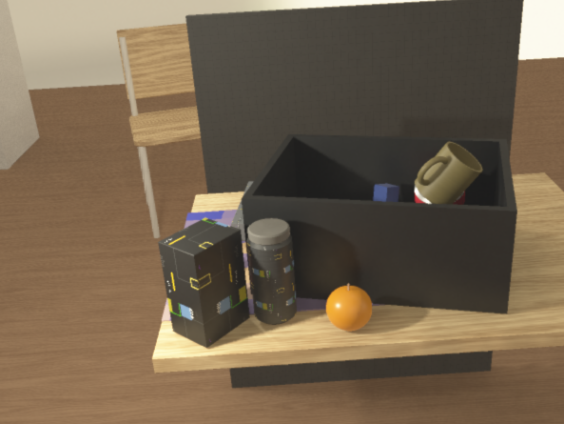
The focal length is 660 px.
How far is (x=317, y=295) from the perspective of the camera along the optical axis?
104.4cm

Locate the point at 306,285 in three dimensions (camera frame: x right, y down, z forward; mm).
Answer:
(39, 116, 1041)

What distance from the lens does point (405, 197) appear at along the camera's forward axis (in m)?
1.245

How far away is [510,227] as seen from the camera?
0.915 metres

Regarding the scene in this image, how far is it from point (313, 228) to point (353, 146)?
28.9cm

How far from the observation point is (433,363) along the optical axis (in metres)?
1.994

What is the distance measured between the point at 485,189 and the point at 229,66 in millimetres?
715

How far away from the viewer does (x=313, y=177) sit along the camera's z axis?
4.185 ft

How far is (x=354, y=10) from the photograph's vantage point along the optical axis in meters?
1.553

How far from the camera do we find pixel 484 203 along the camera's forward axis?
1.211 meters

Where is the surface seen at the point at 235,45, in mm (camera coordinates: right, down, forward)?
(-111, -397, 1585)

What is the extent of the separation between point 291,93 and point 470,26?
458 millimetres

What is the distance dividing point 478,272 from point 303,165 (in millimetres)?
436

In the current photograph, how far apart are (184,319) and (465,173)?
0.483 meters

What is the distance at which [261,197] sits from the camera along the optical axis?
1.001 meters

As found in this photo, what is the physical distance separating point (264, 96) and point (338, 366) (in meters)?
0.858

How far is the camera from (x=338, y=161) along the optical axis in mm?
1248

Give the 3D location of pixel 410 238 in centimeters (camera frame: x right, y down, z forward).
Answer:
(18.8, 3.9, 96.1)
